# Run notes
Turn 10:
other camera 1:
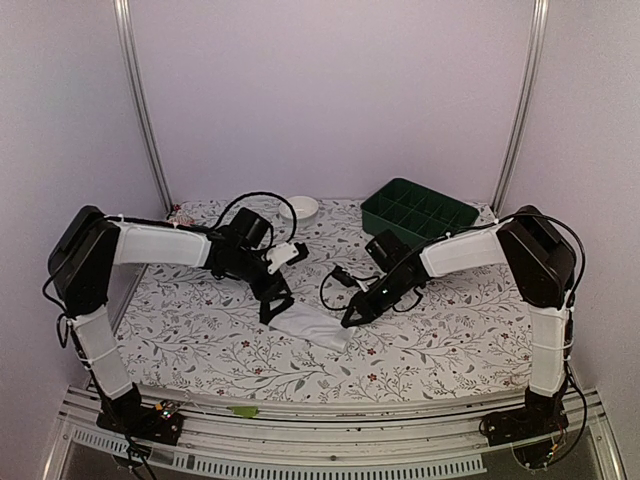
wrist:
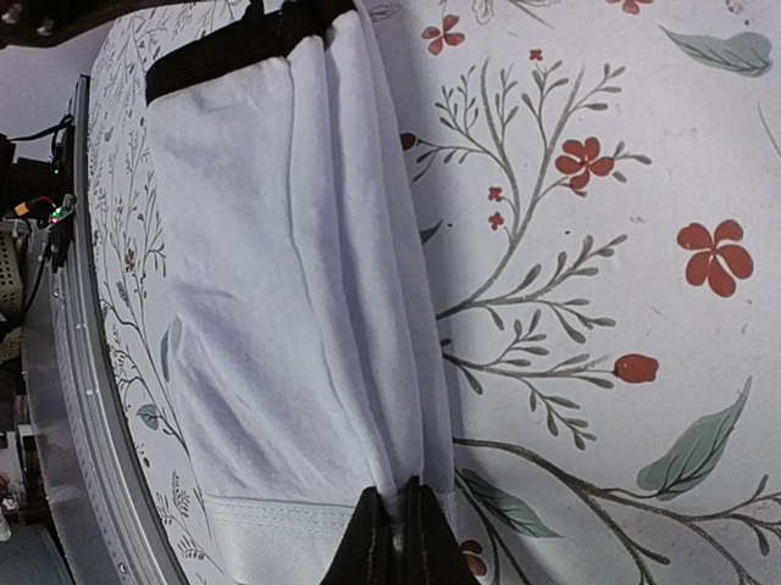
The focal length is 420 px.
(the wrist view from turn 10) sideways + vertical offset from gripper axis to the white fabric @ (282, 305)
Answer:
left 3.0 cm / up 3.9 cm
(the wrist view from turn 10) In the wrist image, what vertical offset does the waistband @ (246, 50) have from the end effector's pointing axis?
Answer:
up 10.8 cm
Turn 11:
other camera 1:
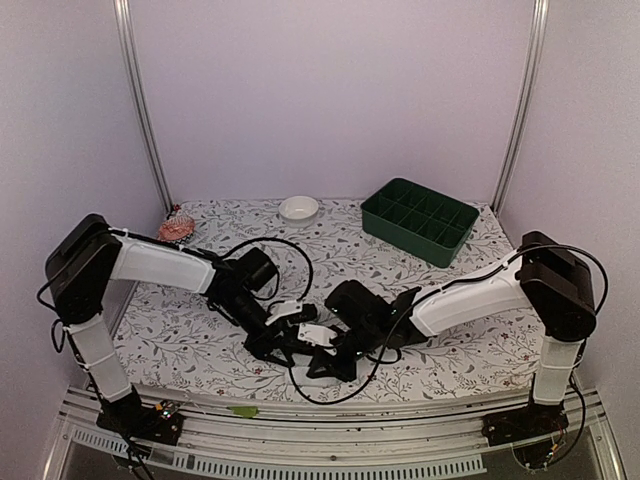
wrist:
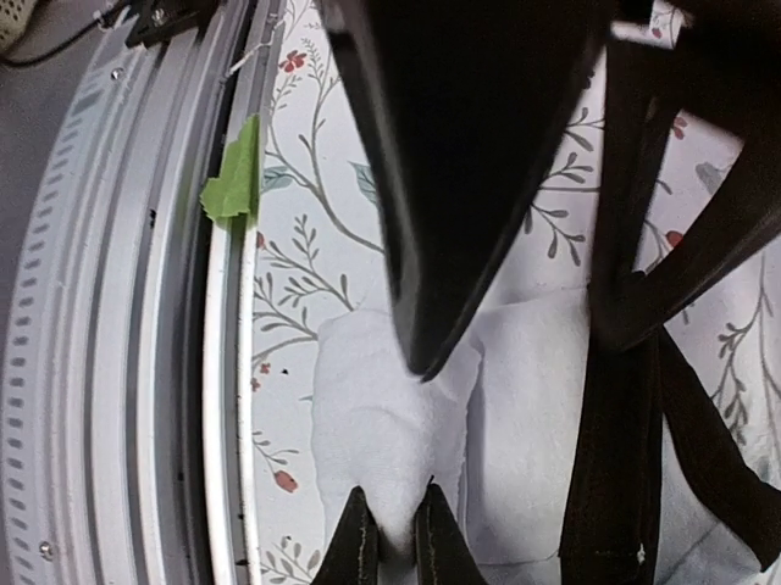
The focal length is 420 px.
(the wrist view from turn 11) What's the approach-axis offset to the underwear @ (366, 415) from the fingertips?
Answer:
0.7 cm
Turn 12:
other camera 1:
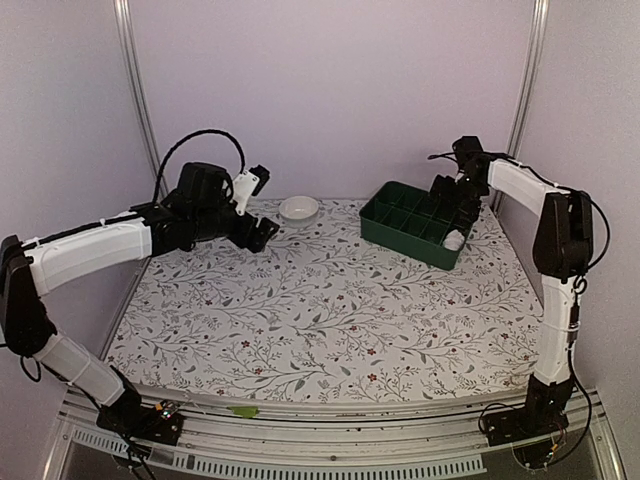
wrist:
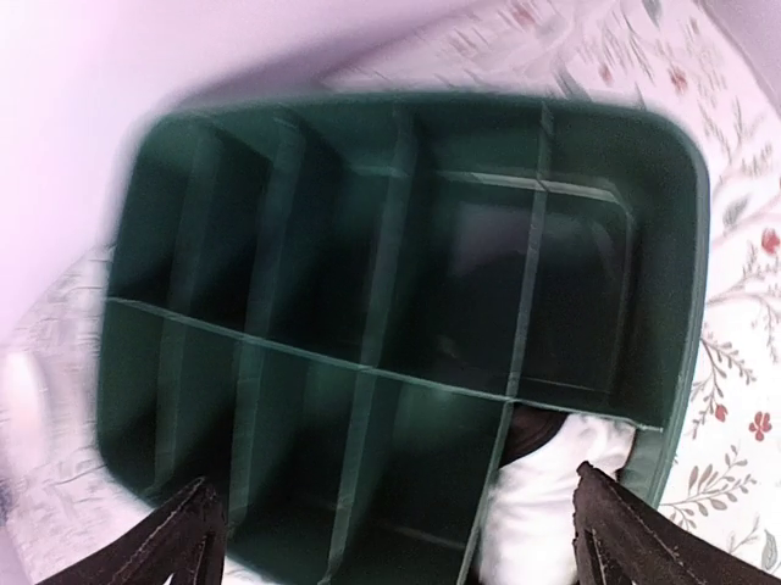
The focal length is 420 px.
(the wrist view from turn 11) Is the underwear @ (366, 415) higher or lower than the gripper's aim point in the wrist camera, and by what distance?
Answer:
up 2.4 cm
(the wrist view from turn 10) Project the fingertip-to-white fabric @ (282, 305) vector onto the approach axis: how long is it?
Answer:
3.1 cm
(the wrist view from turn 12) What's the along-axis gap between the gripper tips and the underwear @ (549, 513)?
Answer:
3.1 cm
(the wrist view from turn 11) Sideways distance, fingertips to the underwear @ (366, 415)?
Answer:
left 0.7 cm
